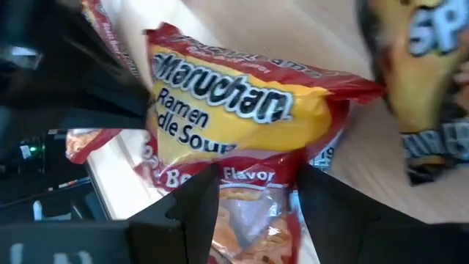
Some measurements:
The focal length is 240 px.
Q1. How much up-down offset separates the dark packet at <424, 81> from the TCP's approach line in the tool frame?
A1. 4.7 cm up

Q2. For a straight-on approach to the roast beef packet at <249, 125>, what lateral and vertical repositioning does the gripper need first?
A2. 0.6 cm to the left / 2.8 cm up

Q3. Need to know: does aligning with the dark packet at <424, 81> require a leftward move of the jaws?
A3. no

